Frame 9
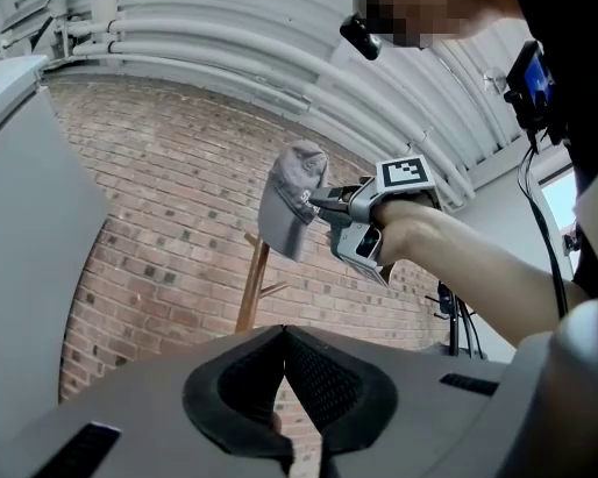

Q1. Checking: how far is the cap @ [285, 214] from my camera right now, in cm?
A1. approx. 30.0 cm

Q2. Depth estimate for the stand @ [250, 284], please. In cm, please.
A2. approx. 32.8 cm

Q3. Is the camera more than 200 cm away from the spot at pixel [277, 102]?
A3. no

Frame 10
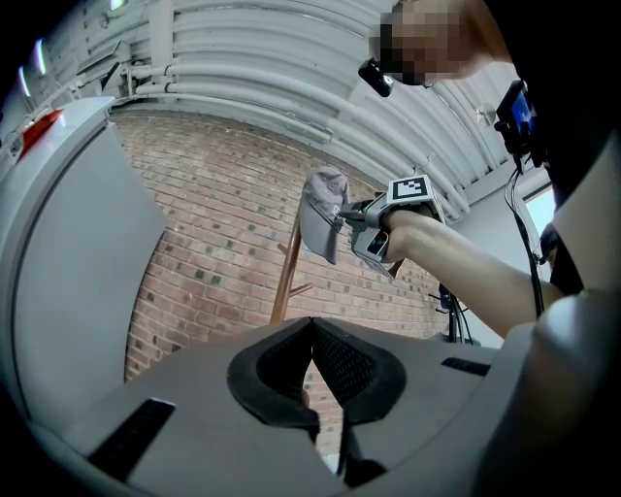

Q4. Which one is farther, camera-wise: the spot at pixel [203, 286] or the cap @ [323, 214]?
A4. the spot at pixel [203, 286]

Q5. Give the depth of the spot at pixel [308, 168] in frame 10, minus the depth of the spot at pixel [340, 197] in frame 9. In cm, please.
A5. 76.5 cm

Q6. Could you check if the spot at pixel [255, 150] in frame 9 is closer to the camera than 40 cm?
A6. no

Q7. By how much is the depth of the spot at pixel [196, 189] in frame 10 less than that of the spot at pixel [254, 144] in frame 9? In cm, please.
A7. 25.3 cm

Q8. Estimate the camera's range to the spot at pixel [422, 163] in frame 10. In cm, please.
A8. approx. 102.4 cm

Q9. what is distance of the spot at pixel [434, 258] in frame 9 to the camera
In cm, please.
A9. approx. 16.4 cm

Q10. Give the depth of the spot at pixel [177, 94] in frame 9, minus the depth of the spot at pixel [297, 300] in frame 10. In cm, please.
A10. 11.2 cm

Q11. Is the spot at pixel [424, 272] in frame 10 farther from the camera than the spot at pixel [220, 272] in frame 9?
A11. yes

